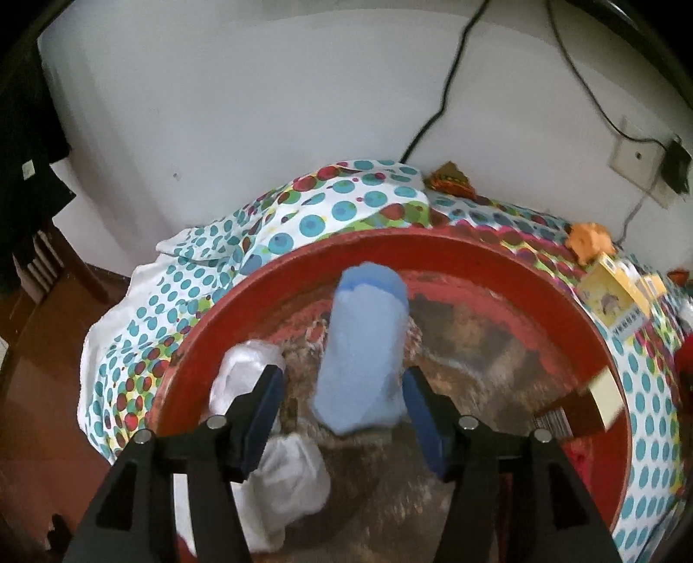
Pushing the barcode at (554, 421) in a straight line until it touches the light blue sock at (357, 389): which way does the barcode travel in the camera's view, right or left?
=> left
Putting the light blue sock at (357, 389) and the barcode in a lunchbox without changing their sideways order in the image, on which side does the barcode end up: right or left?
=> right
